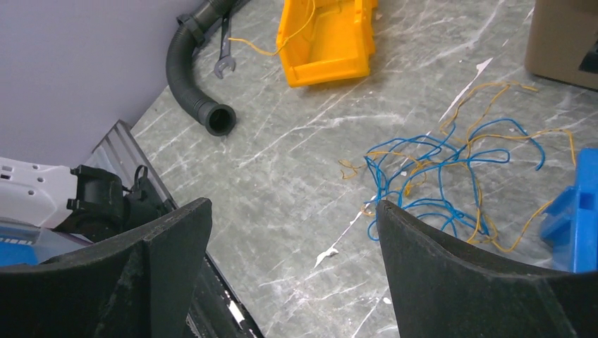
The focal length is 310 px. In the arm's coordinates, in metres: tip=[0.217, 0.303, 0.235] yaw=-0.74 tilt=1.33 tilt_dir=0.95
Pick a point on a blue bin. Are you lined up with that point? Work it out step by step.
Blue bin: pixel (570, 223)
Spot straight below the gripper: (389, 263)
Offset right in the picture: about 0.143 m
Offset up in the picture: about 0.007 m
Picture right, in the arm's axes = (cos(yaw), sin(yaw)) = (cos(-0.74), sin(-0.74)) = (0.738, -0.674)
Picture up, in the arm's axes = (-sin(yaw), cos(yaw)) = (0.674, 0.738)
Move = offset right * picture right + offset up * picture up = 0.143 * (0.738, -0.674) + 0.007 * (0.674, 0.738) = (0.110, -0.091) m
Goal = tip + move = (0.217, 0.303) + (0.110, -0.091) = (0.327, 0.212) m
Distance to move = sqrt(0.110^2 + (-0.091)^2) = 0.143 m
Lined up (within 0.02 m)? 0.143 >= 0.02, so no
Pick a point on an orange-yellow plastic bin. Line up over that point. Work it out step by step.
Orange-yellow plastic bin: pixel (318, 51)
Spot straight below the gripper: (389, 263)
Offset right in the picture: about -0.073 m
Offset up in the picture: about 0.329 m
Picture right, in the arm's axes = (cos(yaw), sin(yaw)) = (cos(-0.74), sin(-0.74)) = (0.738, -0.674)
Picture up, in the arm's axes = (-sin(yaw), cos(yaw)) = (0.674, 0.738)
Move = offset right * picture right + offset up * picture up = -0.073 * (0.738, -0.674) + 0.329 * (0.674, 0.738) = (0.168, 0.292) m
Goal = tip + move = (0.217, 0.303) + (0.168, 0.292) = (0.385, 0.595) m
Distance to move = sqrt(0.168^2 + 0.292^2) = 0.337 m
Lined up to begin with (within 0.02 m)? 0.337 >= 0.02, so no
